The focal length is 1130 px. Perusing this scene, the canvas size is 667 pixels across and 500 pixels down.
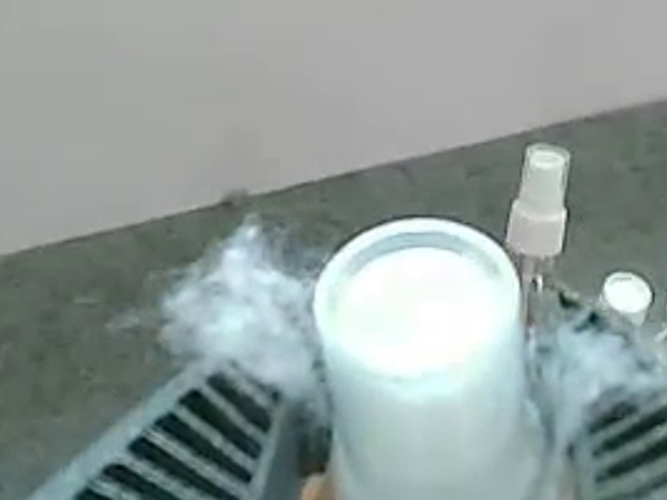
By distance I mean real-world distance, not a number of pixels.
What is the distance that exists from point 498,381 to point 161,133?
46.3cm

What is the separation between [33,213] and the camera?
22.24 inches

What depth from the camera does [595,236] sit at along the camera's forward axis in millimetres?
620

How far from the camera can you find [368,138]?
0.630 metres

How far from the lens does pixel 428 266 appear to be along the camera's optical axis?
0.399 feet

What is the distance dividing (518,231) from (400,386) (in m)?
0.340

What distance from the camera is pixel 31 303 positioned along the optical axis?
559 mm

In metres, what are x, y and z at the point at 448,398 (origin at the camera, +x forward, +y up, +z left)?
(0.114, -0.015, -0.011)

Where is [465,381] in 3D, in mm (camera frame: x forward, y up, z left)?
(113, -13, -13)

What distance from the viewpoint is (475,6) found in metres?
0.591

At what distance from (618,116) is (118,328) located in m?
0.341

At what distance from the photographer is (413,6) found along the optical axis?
57.3 cm

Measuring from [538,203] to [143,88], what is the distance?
0.205 meters

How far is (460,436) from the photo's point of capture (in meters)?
0.117

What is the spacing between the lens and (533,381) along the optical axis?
120mm

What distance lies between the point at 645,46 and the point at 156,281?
1.073 ft

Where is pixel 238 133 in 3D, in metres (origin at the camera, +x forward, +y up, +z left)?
(0.584, 0.060, 0.049)

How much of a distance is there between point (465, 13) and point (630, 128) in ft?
0.530
